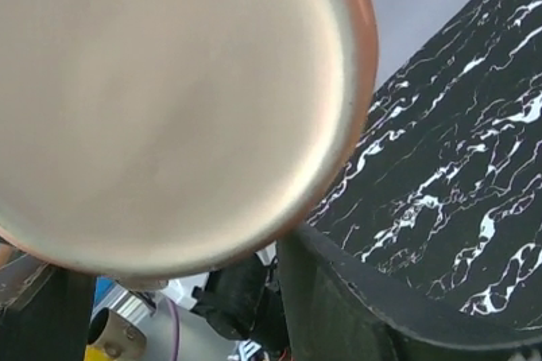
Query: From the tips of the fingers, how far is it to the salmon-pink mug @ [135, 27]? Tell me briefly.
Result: The salmon-pink mug @ [135, 27] is 7.6 centimetres away.
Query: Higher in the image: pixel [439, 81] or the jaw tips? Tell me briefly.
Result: In the image, pixel [439, 81] appears higher than the jaw tips.
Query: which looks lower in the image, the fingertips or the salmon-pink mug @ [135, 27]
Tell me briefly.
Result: The fingertips are lower in the image.
